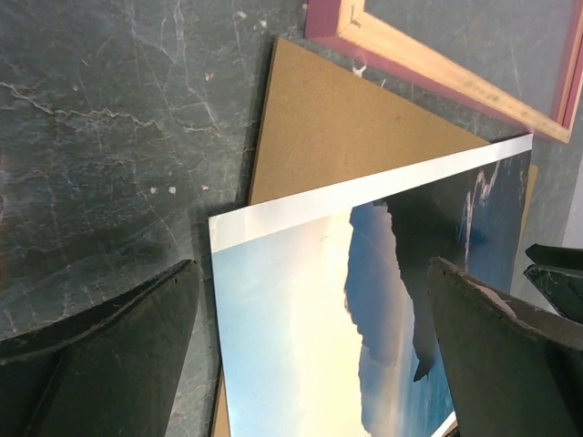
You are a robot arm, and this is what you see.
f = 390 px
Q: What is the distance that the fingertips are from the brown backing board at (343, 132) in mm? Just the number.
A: 84
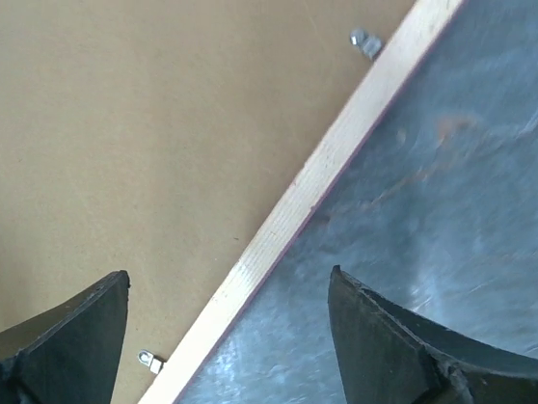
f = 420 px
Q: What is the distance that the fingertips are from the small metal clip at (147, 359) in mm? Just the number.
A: 117
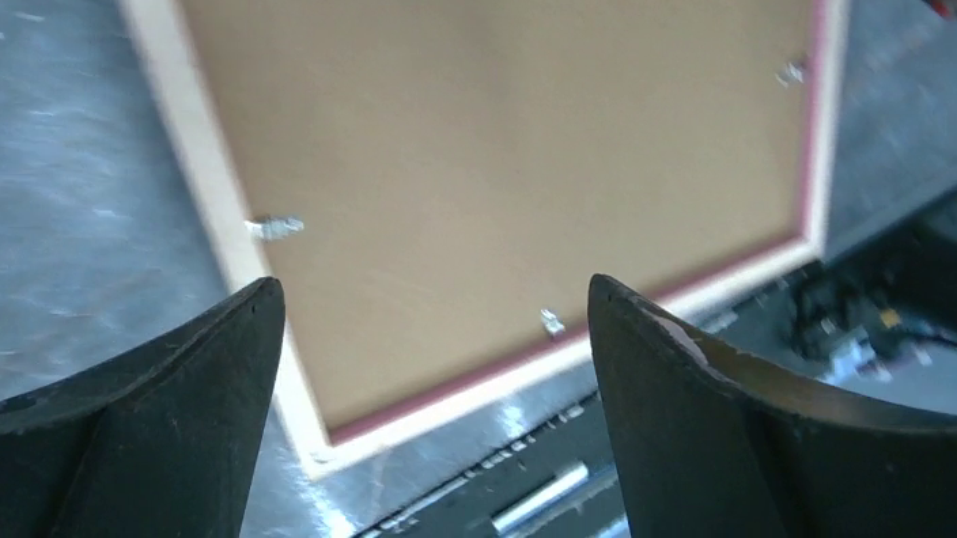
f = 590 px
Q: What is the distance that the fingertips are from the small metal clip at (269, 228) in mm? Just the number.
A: 122
